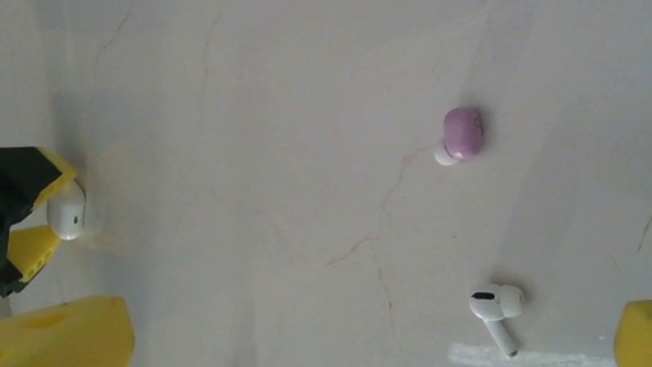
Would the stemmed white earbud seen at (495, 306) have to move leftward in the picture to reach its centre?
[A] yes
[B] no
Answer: [A] yes
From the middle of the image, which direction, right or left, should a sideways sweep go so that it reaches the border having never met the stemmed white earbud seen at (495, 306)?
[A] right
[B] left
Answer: [B] left
